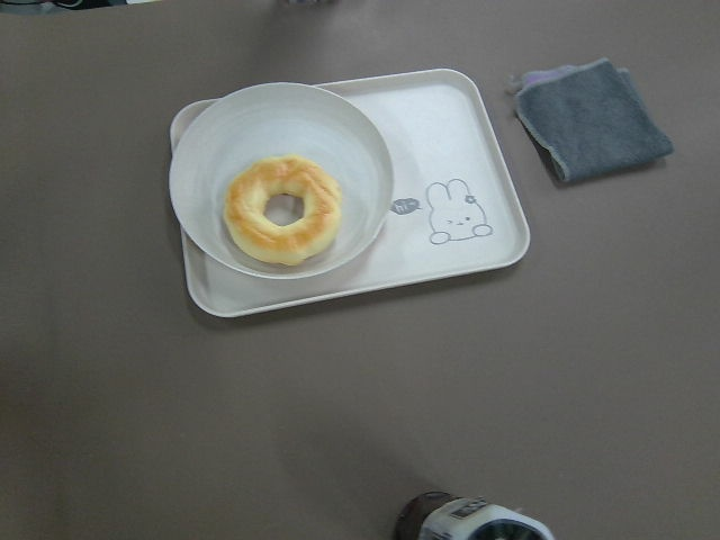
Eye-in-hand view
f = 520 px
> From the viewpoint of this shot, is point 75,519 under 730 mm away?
Yes.
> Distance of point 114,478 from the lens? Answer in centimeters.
I'd estimate 39.8 cm.
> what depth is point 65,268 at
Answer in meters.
I'd say 0.455 m.
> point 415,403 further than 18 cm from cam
Yes.
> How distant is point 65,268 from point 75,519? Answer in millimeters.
About 204 mm, straight-line.
